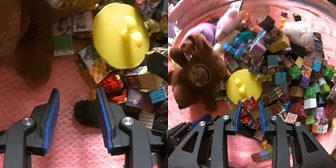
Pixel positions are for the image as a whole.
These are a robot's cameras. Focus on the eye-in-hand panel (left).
**If I drew a straight line from the spot at pixel (162, 106) to the spot at pixel (72, 91), how long would it be, in inches? Round it.**
around 5 in

**Quick sanity check: the spot at pixel (162, 106) more than 3.5 in out from the camera? Yes or no?**
yes

**whats closer to the camera the spot at pixel (142, 134) or the spot at pixel (54, 4)**
the spot at pixel (142, 134)

**Which is nearest the camera out of the spot at pixel (84, 100) and the spot at pixel (1, 88)?**
the spot at pixel (1, 88)

